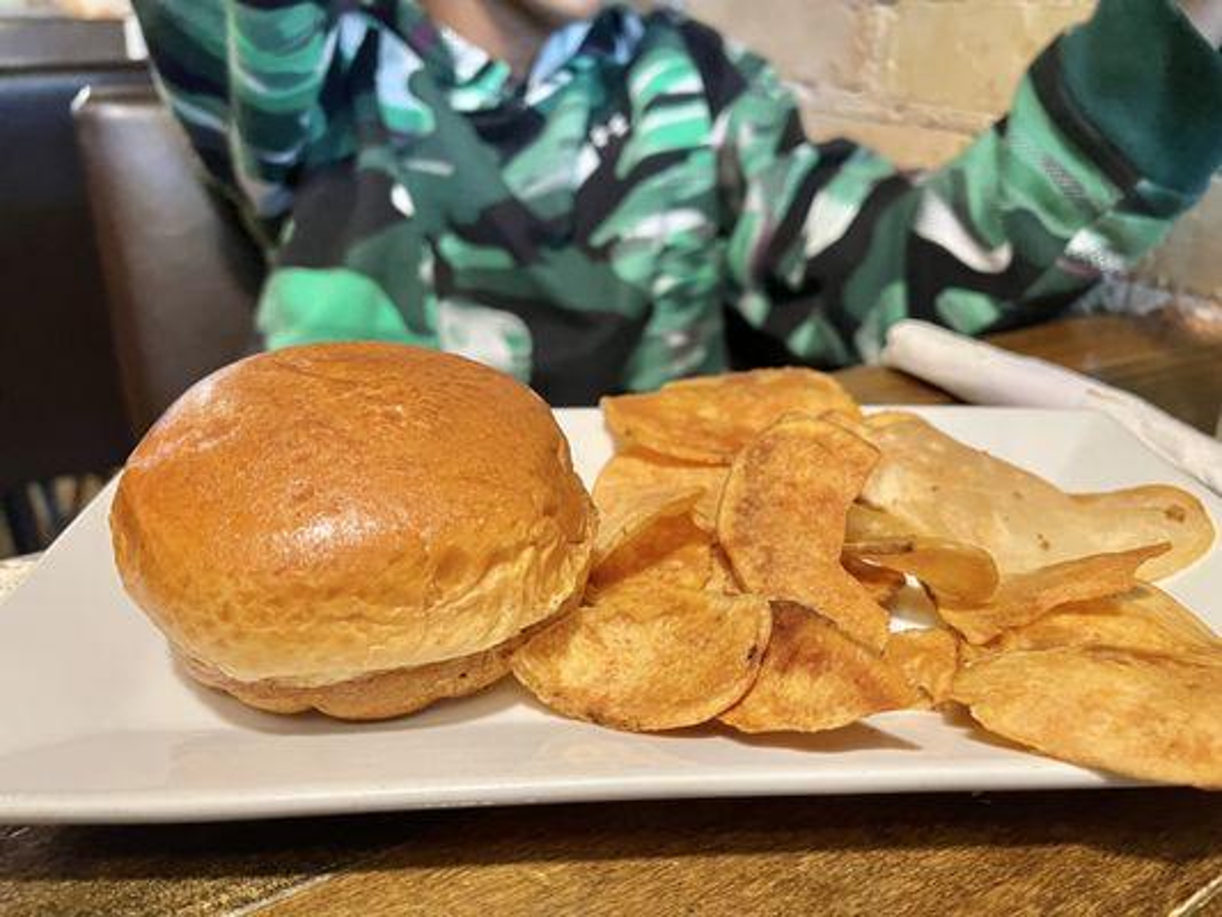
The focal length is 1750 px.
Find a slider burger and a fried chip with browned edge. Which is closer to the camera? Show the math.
Slider burger: pixel (354, 528), depth ≈ 36.6 cm
Fried chip with browned edge: pixel (1023, 505), depth ≈ 44.9 cm
Compare the depths: 36.6 < 44.9
Closer: slider burger
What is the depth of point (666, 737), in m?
0.370
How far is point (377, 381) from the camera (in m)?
0.394
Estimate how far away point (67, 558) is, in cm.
42.3
